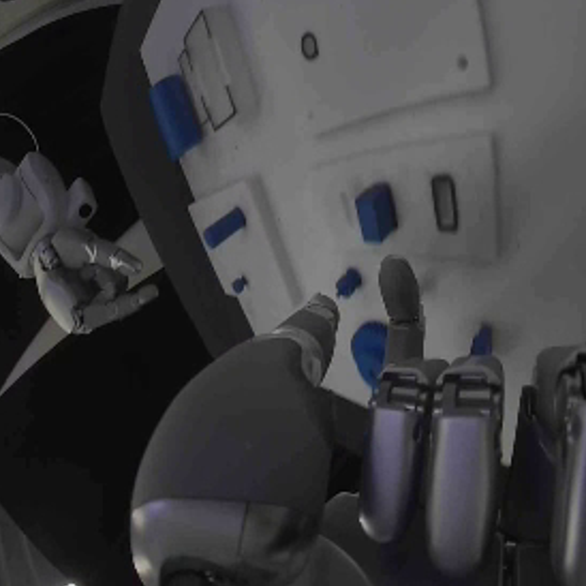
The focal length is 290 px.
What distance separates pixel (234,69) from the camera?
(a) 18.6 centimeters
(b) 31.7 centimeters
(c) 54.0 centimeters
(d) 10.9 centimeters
(a) 18.6 centimeters
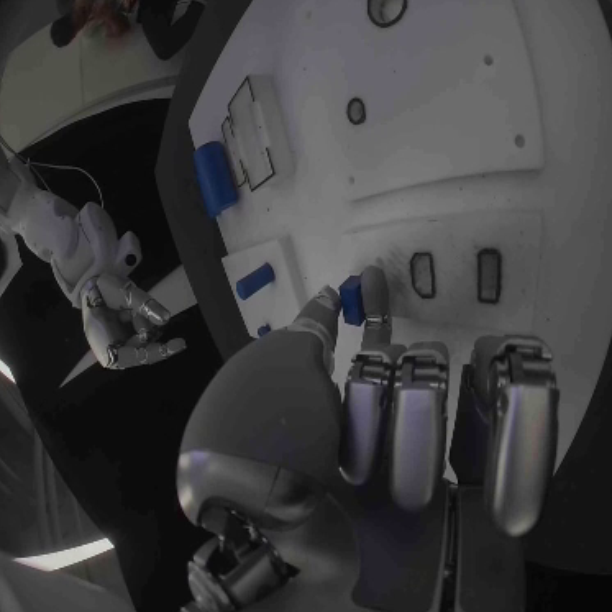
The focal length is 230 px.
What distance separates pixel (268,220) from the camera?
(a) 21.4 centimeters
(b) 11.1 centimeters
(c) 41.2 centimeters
(a) 21.4 centimeters
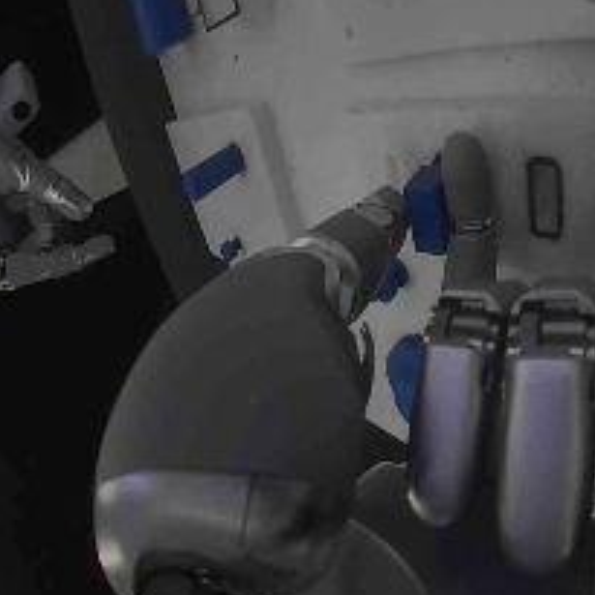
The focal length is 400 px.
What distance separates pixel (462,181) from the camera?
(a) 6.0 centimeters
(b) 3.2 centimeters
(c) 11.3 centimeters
(c) 11.3 centimeters
